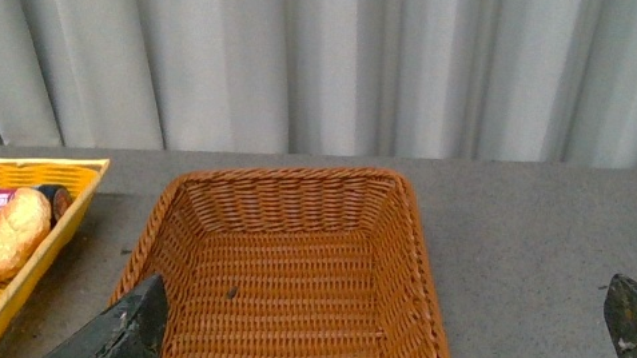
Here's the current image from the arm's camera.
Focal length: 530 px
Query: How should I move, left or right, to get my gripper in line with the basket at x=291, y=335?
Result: Left
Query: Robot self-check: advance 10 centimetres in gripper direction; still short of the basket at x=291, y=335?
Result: Yes
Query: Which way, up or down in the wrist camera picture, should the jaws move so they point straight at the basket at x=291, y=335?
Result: Down
